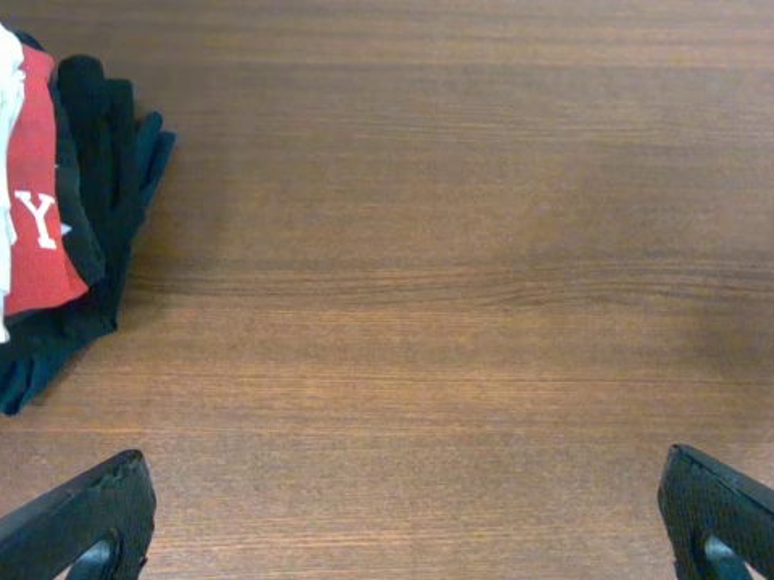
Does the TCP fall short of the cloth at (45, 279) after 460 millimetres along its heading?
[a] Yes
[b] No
b
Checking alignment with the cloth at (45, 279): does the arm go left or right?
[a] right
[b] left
b
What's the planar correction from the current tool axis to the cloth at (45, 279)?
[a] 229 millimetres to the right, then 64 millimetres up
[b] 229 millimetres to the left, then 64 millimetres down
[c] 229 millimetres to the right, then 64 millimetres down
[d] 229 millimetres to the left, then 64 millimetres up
b
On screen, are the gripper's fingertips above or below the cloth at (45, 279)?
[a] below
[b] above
a
